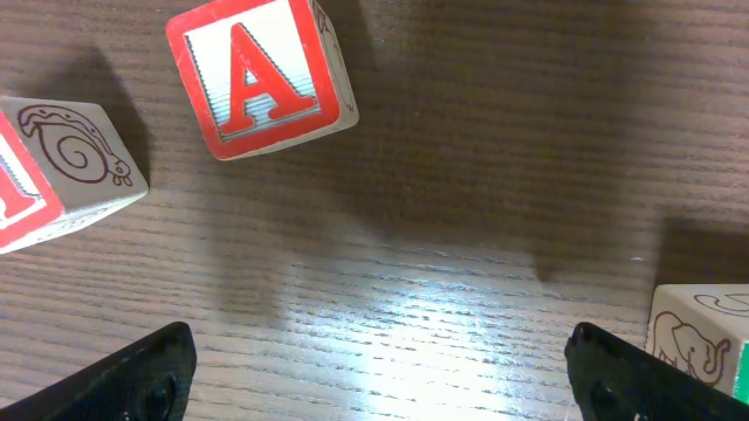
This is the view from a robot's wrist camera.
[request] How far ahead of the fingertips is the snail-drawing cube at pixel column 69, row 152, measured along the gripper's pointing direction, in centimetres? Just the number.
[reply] 2.0
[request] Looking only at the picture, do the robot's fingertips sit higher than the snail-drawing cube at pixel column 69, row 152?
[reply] no
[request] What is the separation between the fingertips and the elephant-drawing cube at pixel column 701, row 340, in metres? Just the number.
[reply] 0.079
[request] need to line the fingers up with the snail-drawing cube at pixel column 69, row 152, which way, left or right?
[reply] left
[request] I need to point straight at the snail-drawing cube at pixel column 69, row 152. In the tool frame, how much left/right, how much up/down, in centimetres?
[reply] left 7.6 and up 4.4
